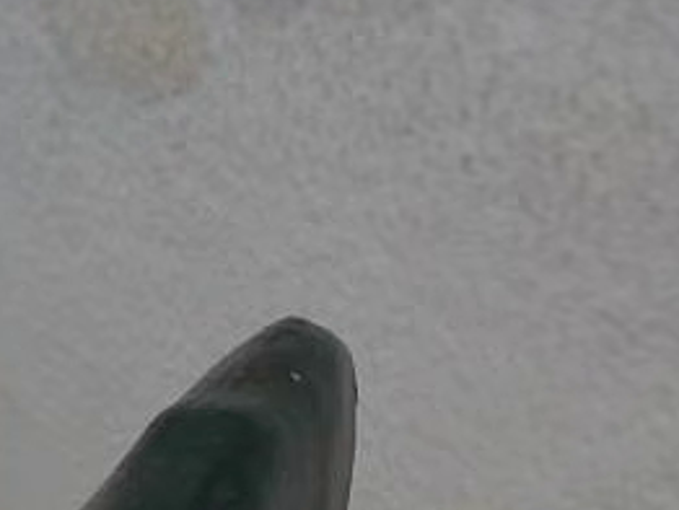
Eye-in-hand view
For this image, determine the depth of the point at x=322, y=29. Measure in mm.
Approx. 154 mm
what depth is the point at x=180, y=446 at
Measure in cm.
Approx. 7.6 cm
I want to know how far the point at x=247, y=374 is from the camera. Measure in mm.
Approx. 88 mm
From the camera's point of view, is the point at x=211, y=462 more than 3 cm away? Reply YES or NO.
YES
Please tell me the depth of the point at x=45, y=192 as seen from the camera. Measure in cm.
Approx. 22.6 cm
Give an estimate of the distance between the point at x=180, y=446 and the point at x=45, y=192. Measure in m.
Approx. 0.159 m
